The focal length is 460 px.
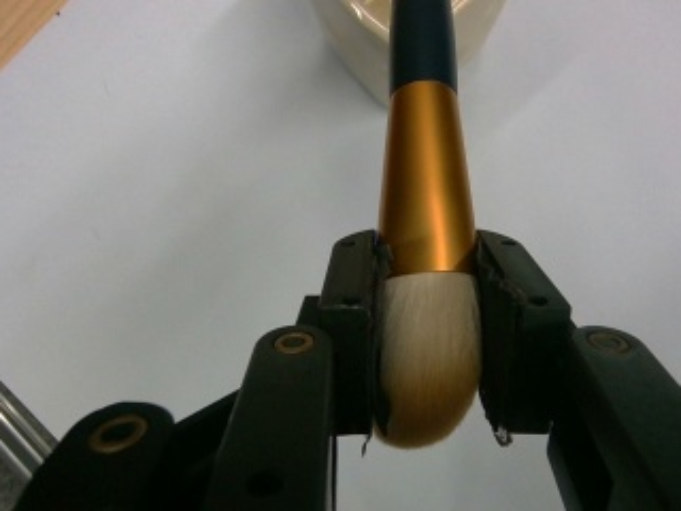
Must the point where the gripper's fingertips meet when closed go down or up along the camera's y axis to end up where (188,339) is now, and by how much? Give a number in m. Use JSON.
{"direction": "down", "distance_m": 0.048}

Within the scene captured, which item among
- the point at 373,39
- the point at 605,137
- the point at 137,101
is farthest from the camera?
the point at 137,101

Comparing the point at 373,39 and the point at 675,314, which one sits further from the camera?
the point at 675,314

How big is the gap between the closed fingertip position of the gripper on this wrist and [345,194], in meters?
0.187

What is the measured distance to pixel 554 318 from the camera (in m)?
0.068

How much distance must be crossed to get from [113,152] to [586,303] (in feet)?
1.041

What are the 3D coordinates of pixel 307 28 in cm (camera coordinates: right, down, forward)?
(-2.0, -14.2, 29.1)

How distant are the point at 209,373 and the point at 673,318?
29.8 centimetres

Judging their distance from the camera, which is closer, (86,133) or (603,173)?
(603,173)

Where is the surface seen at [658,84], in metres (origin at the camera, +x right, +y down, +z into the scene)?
(0.196, -0.106, 0.266)

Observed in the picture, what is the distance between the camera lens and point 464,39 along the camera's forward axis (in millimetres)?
222

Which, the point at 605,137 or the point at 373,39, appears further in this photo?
the point at 605,137

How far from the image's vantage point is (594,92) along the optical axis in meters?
0.271

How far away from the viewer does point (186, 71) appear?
30.1cm

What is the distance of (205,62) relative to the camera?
300mm

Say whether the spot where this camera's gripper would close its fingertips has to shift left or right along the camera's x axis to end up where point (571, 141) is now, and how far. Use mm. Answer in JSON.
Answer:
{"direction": "right", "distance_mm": 123}

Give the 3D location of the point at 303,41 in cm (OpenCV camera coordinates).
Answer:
(-2.3, -13.4, 29.1)

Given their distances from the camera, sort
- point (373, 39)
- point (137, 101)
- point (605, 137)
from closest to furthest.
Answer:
point (373, 39), point (605, 137), point (137, 101)

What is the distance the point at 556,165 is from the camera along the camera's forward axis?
27.5 centimetres

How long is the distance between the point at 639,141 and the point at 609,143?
0.060ft

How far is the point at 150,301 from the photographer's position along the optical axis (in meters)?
0.310

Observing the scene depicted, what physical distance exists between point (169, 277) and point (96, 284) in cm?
4.9

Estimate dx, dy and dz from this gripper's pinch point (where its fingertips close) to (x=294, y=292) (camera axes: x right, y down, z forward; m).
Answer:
(-0.049, 0.017, 0.187)

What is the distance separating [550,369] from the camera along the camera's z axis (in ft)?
0.232

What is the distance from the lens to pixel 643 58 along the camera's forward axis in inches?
10.48

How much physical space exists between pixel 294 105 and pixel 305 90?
1.1cm

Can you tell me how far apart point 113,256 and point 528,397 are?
29.8 centimetres
